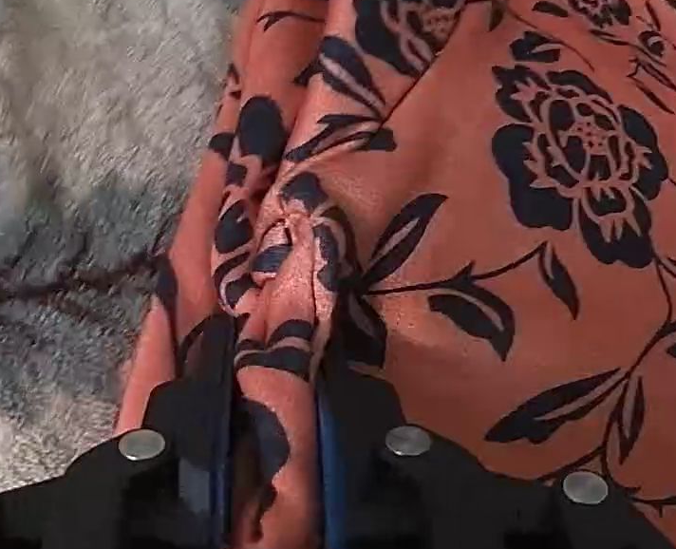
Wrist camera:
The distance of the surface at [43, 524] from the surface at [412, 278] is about 3 inches.
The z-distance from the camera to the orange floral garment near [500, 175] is 6 inches.
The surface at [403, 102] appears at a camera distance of 5 inches.
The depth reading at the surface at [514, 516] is 3 inches.
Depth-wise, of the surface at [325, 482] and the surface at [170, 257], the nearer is the surface at [325, 482].
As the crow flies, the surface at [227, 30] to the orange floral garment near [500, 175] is 4 inches.
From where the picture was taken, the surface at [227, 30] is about 7 inches away.
